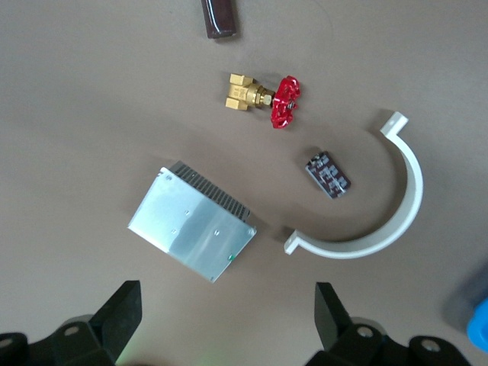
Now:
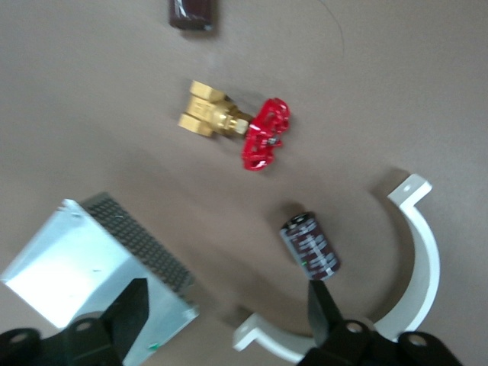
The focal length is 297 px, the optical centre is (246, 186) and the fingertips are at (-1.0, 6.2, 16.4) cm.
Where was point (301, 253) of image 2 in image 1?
[322, 180]
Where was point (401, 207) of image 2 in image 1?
[387, 137]
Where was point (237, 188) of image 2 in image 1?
[270, 143]
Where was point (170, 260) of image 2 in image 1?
[232, 200]
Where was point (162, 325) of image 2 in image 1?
[235, 242]
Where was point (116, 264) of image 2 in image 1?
[199, 206]
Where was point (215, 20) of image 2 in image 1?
[238, 28]
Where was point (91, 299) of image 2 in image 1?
[186, 230]
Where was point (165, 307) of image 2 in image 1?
[235, 230]
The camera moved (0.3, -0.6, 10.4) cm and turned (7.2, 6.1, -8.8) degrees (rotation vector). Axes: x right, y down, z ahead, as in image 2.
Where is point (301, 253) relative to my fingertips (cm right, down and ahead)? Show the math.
Match in image 1: (322, 180)
Lens distortion: small
Without the rotation = (322, 180) rotated by (-7.2, -6.1, 8.8) degrees = (287, 226)
Shift in y = 226 - 253 = -27 px
Pixels from centre = 226 - 186 = 40 px
Depth = (focal length · move down - pixels from centre · move ahead) / shift = (297 · (-0.6) - 40 · 10.4) / (-27) = (-178.2 - 416) / (-27) = -594.2 / (-27) = 22.0 cm
Right of the camera = (x - centre x) · depth / focal length = (301 - 246) · 22.0 / 297 = 4.1 cm
Down from the camera = (y - centre y) · depth / focal length = (253 - 186) · 22.0 / 297 = 5.0 cm
Offset = (right, down, depth) - fingertips = (4.1, 5.0, 22.0) - (-1.0, 6.2, 16.4) = (5.1, -1.2, 5.6) cm
Between the fingers? no
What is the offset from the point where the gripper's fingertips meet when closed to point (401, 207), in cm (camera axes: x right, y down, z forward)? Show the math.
Match in image 1: (387, 137)
Lens distortion: small
Without the rotation = (387, 137) rotated by (-7.2, -6.1, 8.8) degrees = (352, 195)
Shift in x = 352 - 401 = -49 px
Pixels from centre = 352 - 246 = 106 px
Depth = (focal length · move right - pixels from centre · move ahead) / shift = (297 · 0.3 - 106 · 10.4) / (-49) = (89.1 - 1102.4) / (-49) = -1013.3 / (-49) = 20.7 cm
Right of the camera ≈ 11.0 cm
Down from the camera ≈ 1.5 cm
Offset = (right, down, depth) - fingertips = (11.0, 1.5, 20.7) - (-1.0, 6.2, 16.4) = (12.0, -4.7, 4.3) cm
Between the fingers? no
